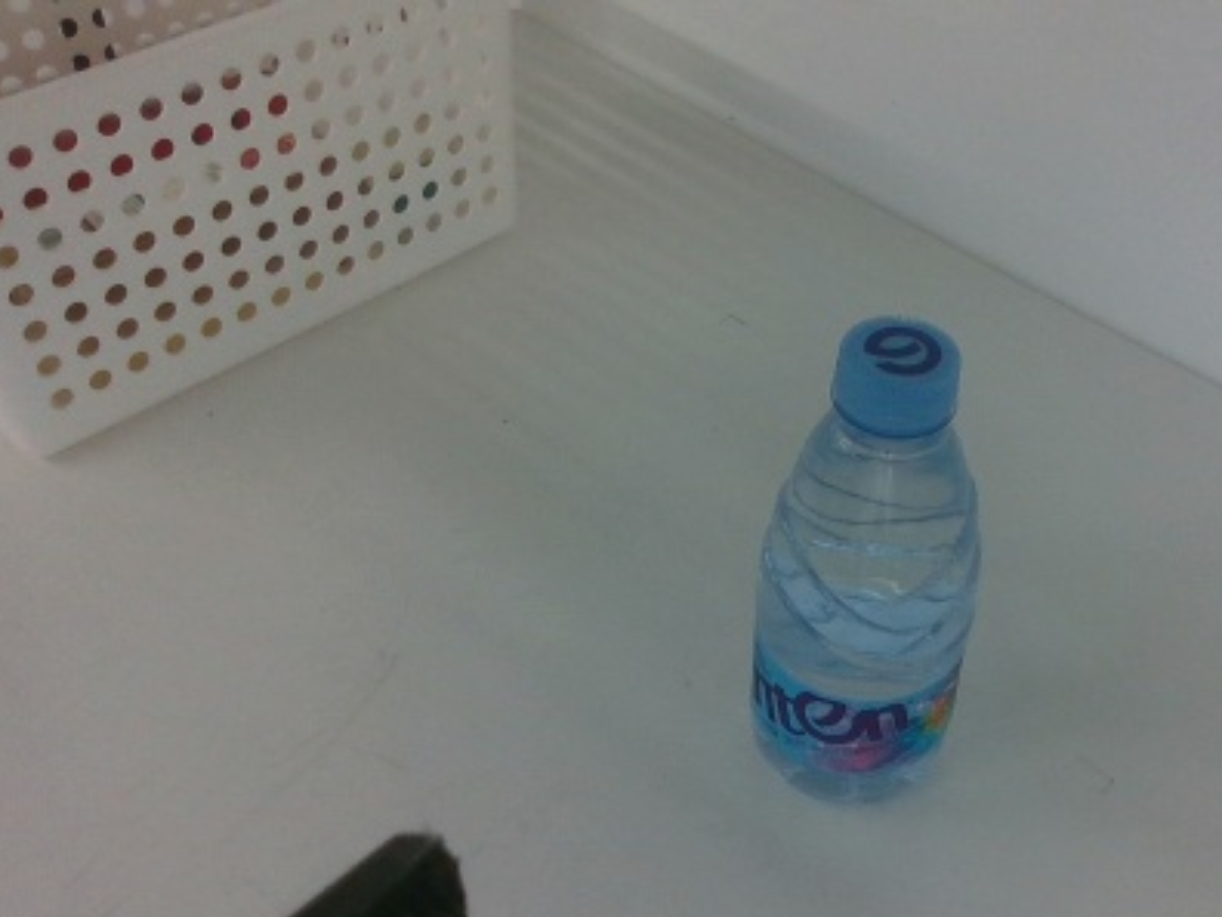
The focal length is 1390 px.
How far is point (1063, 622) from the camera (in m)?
0.509
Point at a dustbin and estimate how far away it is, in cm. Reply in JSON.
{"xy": [171, 186], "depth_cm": 49.0}
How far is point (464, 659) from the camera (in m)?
0.481
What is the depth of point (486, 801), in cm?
44.4
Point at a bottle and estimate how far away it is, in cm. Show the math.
Position in the image: (874, 557)
Opposite edges: (764, 548), (979, 568)
Apparent size = √((979 − 764)² + (568 − 548)²) = 216 px
True size ≈ 5.8 cm
Depth = focal length × true size / apparent size = 1390 × 5.8 / 216 = 37.3 cm
